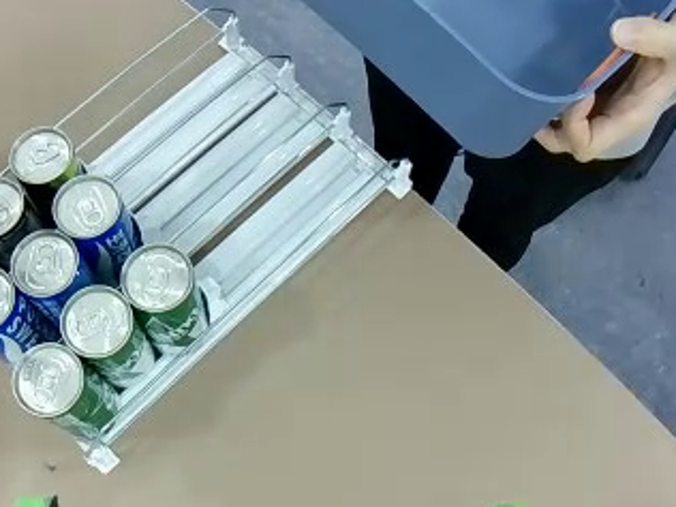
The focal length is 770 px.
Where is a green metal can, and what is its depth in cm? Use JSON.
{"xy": [99, 328], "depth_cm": 52.6}
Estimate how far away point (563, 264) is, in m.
1.621
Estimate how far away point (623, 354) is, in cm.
156.4
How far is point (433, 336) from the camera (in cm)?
66.3
